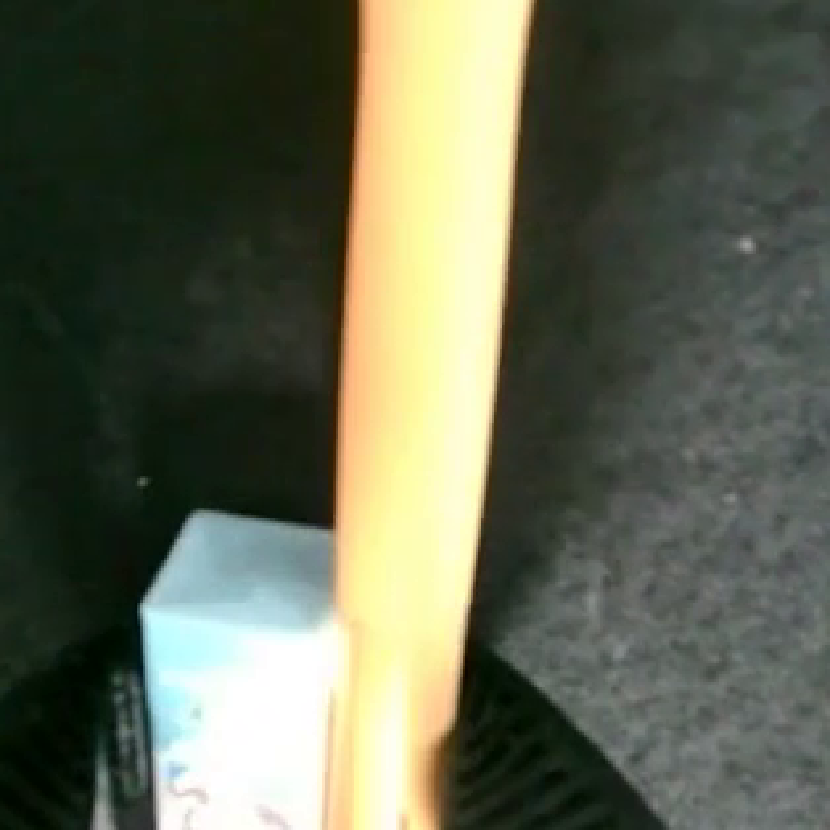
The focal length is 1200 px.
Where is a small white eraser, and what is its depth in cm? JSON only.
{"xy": [239, 609], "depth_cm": 11.2}
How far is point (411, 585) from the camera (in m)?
0.100
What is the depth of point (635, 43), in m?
0.101
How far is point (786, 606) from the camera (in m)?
0.129
